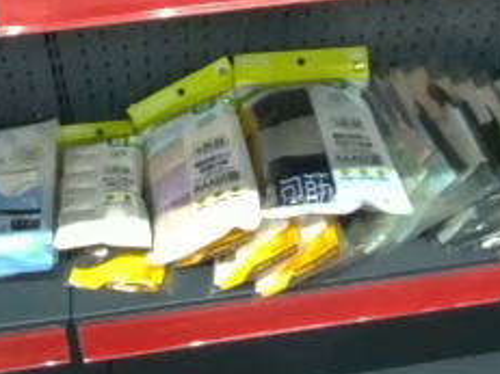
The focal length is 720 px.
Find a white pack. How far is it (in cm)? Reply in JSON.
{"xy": [104, 219], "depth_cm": 73.9}
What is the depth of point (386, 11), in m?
0.845
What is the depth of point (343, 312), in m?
0.718
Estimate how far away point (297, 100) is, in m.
0.770
